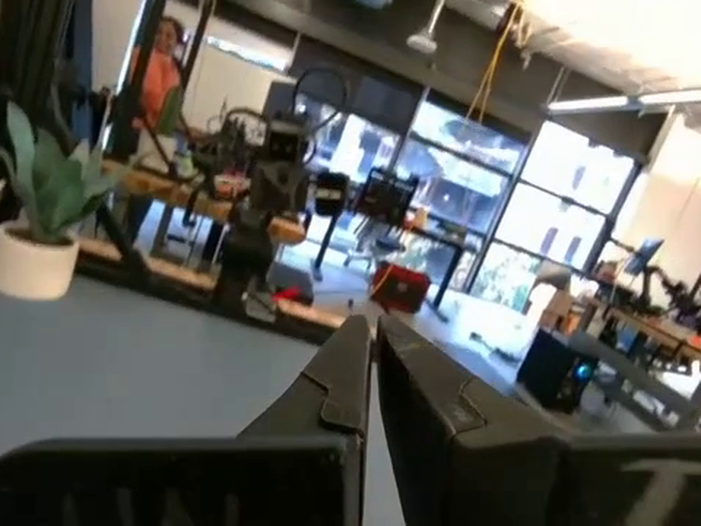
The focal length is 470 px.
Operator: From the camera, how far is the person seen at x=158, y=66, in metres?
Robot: 2.20 metres
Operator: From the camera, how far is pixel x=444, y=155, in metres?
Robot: 4.86 metres
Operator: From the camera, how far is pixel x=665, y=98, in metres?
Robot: 4.40 metres
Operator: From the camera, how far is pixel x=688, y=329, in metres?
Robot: 3.37 metres
